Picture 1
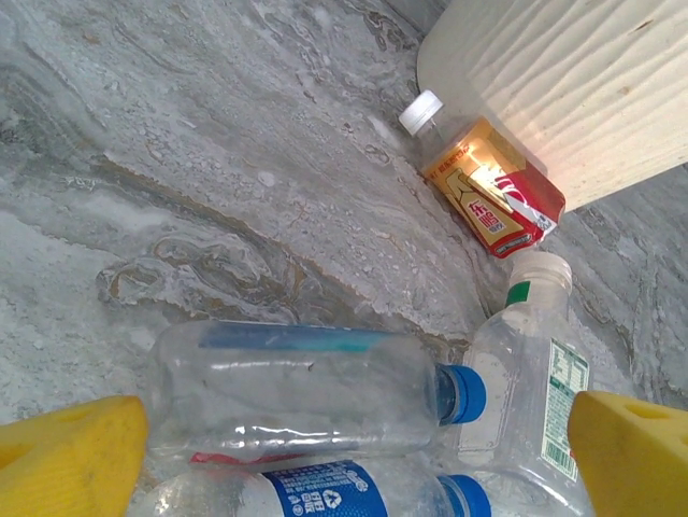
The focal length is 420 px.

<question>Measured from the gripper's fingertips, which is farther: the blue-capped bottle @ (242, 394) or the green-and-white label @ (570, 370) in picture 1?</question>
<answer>green-and-white label</answer>
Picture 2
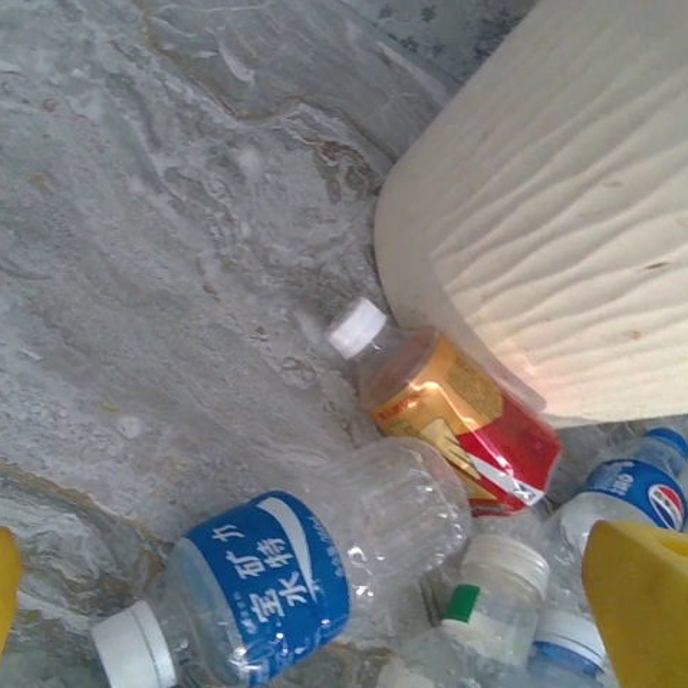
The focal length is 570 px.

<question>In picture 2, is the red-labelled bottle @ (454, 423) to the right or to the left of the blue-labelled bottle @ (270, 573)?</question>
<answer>right</answer>
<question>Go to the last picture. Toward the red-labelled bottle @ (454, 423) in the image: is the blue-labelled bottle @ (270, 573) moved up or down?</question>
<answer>up</answer>
